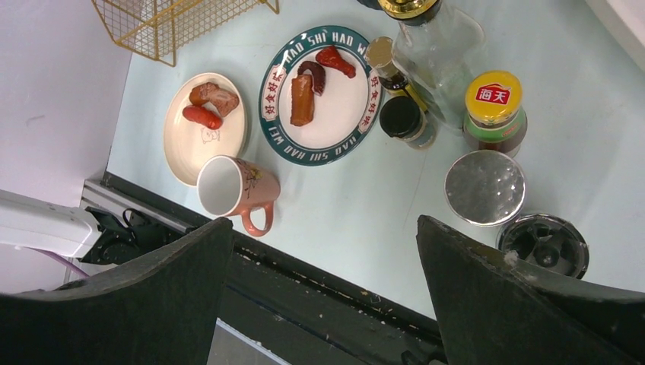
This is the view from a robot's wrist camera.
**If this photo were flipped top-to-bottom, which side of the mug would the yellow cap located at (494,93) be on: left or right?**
Right.

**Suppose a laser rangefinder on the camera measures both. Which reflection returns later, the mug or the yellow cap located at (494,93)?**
The mug.

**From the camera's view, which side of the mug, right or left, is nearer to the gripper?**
Right.

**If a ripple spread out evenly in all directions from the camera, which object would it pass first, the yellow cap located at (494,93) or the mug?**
The yellow cap.

